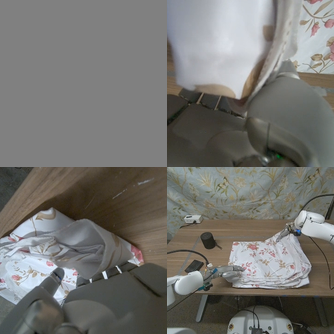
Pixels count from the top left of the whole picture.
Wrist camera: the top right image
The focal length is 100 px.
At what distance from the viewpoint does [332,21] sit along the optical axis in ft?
0.653

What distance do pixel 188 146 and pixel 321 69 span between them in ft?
1.017

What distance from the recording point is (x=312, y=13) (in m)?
0.184

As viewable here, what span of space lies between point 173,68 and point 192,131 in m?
0.247

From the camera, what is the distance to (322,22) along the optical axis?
198 millimetres

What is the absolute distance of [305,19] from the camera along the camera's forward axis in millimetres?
188

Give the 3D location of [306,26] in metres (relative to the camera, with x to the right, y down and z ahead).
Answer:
(0.090, -0.088, 0.197)

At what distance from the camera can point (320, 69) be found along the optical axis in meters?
0.280

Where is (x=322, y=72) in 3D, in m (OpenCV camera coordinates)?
(0.169, -0.024, 0.291)

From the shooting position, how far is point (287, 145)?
0.050m

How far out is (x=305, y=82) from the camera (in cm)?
34.3

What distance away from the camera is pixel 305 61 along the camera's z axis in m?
0.255

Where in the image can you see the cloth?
(219, 42)
